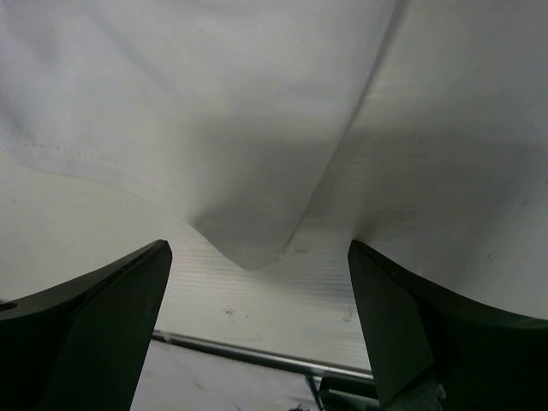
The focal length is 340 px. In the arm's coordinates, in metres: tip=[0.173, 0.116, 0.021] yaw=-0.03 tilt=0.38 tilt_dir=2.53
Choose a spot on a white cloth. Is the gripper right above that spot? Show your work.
White cloth: pixel (210, 107)
Where the gripper would land: (269, 230)
Error right in the picture ~ -0.023 m
Error up in the picture ~ 0.057 m
Picture right, in the arm's axes = (cos(yaw), sin(yaw)) = (cos(-0.03), sin(-0.03)) = (1.000, -0.030)
Picture up, in the arm's axes = (-sin(yaw), cos(yaw)) = (0.030, 1.000)
Move = error right * picture right + error up * picture up = -0.023 * (1.000, -0.030) + 0.057 * (0.030, 1.000) = (-0.021, 0.058) m
New position = tip + move = (0.173, 0.116) + (-0.021, 0.058) = (0.152, 0.174) m
Distance to move = sqrt((-0.021)**2 + 0.058**2) = 0.062 m
Lined up (within 0.02 m)? 0.062 >= 0.02, so no
